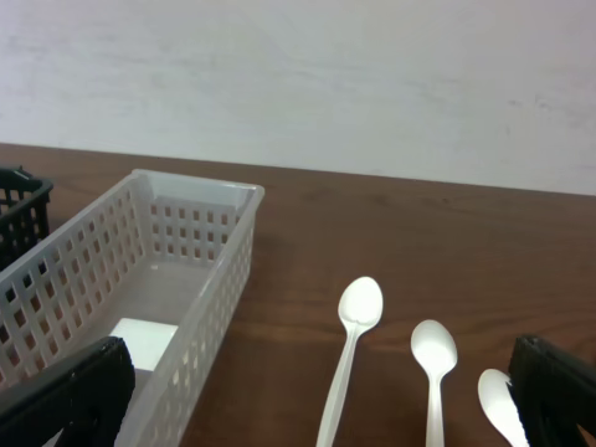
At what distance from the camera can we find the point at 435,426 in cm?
26.7

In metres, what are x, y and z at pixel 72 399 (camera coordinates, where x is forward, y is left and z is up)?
(0.076, 0.042, -0.032)

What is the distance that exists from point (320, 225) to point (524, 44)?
35.8 cm

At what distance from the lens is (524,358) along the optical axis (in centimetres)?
8.8

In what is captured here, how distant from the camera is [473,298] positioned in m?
0.386

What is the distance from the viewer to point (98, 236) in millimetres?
323

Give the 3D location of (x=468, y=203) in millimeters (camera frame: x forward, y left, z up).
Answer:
(569, -246, 29)

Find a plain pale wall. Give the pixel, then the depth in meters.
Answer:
(329, 86), 0.553 meters

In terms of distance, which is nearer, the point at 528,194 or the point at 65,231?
the point at 65,231

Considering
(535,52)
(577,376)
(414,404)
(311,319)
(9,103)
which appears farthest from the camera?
(9,103)

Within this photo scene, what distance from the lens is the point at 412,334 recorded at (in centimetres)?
33.9

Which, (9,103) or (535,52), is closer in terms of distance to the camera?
(535,52)

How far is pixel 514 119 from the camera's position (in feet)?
1.844

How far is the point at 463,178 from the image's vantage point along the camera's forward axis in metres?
0.615

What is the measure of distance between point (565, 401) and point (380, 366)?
25.0 centimetres

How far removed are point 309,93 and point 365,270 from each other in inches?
10.90

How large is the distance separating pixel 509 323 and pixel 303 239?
0.224 m

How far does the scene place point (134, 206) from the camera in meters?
0.369
